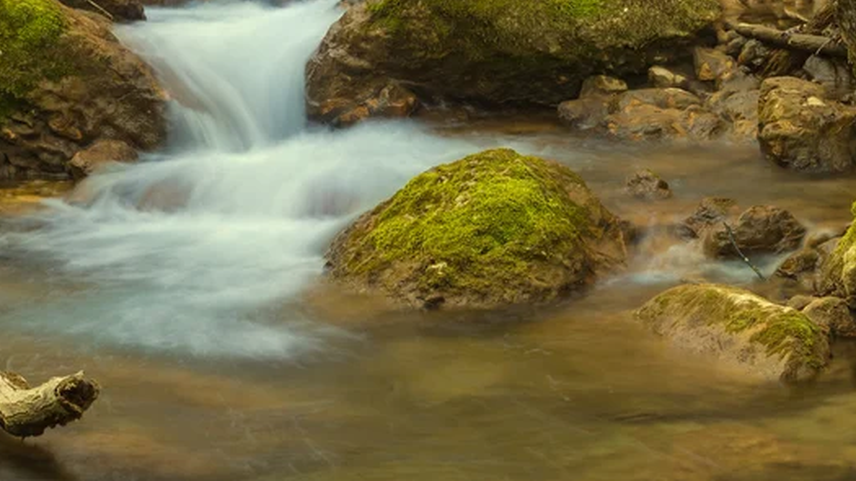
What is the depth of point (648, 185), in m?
8.672
